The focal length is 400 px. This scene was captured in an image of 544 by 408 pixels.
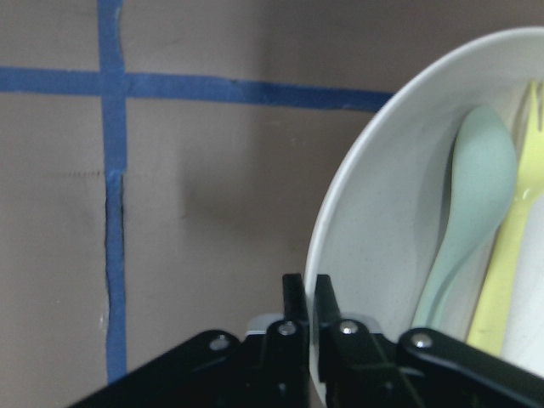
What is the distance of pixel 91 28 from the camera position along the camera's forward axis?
0.161m

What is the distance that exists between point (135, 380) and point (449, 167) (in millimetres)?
152

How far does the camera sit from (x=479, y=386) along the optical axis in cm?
8.8

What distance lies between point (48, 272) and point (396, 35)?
19.6 cm

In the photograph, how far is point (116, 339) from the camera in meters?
0.204

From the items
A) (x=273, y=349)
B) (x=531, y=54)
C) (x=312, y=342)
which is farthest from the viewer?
(x=531, y=54)

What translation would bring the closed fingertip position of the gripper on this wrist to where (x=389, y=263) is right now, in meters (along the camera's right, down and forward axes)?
(0.039, -0.011, 0.021)

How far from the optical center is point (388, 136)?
153mm

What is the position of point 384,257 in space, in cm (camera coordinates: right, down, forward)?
(4.7, 2.5, 17.8)

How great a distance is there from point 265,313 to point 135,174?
97 mm

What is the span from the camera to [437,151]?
0.570 ft

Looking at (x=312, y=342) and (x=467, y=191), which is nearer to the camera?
(x=312, y=342)

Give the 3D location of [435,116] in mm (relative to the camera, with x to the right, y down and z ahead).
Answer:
(64, -35, 162)

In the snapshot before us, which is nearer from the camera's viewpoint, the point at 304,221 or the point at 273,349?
the point at 273,349

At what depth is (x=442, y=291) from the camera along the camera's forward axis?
191 mm

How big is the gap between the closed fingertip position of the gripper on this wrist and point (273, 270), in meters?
0.048

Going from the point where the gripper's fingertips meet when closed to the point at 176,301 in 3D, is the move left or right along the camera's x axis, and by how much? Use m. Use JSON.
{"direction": "left", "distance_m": 0.064}

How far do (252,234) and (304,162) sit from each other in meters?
0.044

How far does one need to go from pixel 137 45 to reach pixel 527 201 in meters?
0.196

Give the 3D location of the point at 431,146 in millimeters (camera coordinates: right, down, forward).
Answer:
(65, -24, 171)

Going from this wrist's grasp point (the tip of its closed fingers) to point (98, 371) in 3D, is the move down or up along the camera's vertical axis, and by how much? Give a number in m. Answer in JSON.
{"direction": "down", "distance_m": 0.050}

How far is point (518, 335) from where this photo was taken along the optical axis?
0.213m

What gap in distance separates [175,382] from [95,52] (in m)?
0.137

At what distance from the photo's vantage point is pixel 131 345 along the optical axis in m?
0.206

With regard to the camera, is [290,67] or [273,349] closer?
[273,349]

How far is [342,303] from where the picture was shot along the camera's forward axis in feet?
0.555

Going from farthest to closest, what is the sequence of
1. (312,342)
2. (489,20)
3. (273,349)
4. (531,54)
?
(489,20) > (531,54) > (312,342) > (273,349)
